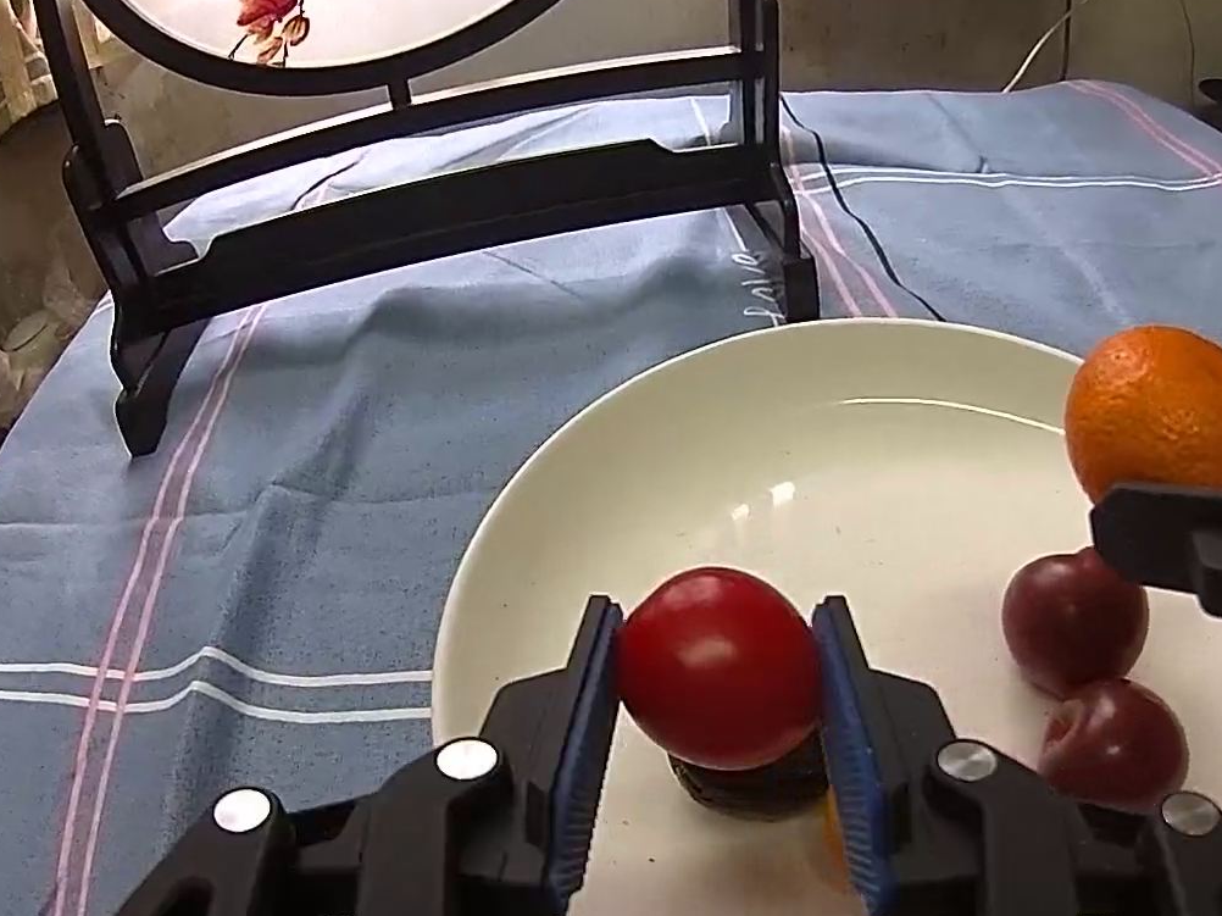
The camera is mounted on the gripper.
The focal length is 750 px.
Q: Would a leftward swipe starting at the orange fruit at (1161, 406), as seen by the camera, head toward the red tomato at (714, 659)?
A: yes
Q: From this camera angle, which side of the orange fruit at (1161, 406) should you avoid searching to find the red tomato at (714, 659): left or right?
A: right
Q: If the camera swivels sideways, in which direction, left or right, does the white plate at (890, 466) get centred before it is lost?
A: right
